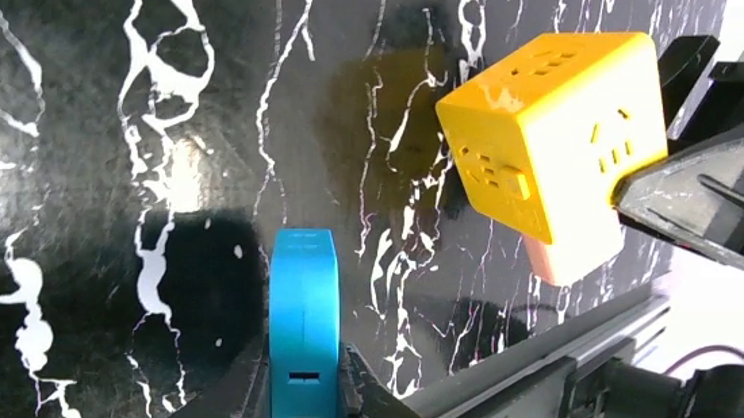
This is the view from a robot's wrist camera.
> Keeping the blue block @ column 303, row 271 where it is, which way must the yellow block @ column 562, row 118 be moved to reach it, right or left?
left
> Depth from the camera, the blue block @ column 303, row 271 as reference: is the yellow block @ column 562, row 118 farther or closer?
farther
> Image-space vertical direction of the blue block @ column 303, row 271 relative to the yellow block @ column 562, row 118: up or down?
down
